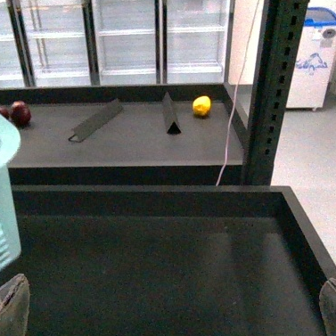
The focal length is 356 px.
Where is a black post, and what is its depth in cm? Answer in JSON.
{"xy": [274, 81], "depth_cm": 67.5}
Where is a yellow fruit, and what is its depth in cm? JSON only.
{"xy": [202, 105], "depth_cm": 131.9}
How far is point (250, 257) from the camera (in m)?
0.705
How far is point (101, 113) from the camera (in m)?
1.355
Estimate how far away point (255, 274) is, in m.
0.664
